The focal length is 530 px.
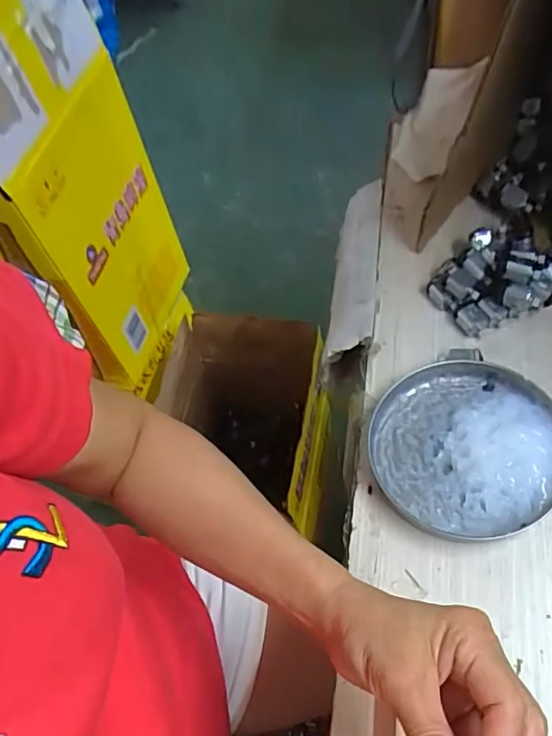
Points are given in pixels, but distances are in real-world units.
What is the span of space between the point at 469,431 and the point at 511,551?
0.092m

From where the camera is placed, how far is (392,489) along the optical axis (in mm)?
371

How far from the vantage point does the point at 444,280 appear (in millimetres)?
453

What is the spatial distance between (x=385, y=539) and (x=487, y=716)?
0.180m

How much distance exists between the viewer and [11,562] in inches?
8.12

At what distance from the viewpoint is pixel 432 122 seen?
51.8 centimetres

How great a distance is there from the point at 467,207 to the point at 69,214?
408 millimetres

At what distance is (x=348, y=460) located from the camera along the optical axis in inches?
15.58

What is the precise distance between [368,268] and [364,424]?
17.1 centimetres

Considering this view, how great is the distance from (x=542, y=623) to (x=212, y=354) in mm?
743

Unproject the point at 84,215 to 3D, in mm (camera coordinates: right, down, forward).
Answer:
(-193, -141, 662)

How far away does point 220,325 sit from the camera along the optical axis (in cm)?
88.4

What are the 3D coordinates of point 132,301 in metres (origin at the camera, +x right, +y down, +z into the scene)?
(-0.178, -0.065, 0.779)

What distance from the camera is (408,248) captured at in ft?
1.685

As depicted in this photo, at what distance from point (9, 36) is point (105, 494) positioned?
44.5 cm

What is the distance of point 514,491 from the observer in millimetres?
344

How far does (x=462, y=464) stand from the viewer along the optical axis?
1.185 feet

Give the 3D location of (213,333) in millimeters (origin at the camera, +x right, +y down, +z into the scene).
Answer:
(-88, -32, 914)
